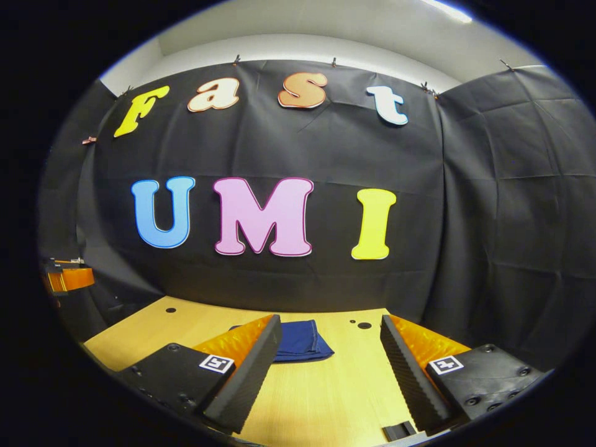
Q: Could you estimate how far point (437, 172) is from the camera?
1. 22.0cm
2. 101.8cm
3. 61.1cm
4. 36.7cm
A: 3
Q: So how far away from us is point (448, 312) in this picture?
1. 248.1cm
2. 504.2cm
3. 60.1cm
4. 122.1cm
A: 3
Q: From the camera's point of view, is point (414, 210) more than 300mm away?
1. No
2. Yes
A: 2
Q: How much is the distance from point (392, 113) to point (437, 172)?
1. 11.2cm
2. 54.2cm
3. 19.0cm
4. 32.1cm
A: 4
